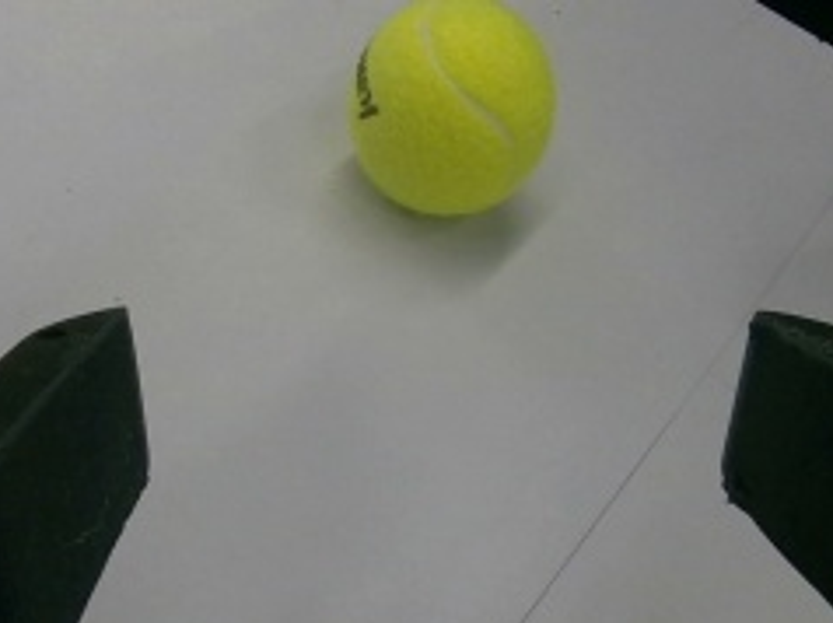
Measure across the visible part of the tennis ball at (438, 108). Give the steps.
True size ~ 6.2 cm
Opposite edges: (351, 108), (554, 108)
Size in the image = 554 - 351 = 203 px
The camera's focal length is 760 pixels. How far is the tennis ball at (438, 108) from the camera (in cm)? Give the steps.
Depth = focal length * true size / size in the image = 760 * 6.2 / 203 = 23.2 cm
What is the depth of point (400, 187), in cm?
23.9
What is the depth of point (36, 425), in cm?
7.6
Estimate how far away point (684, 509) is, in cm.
22.6
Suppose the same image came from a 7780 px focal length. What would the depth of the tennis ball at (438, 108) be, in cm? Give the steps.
Depth = focal length * true size / size in the image = 7780 * 6.2 / 203 = 237.6 cm
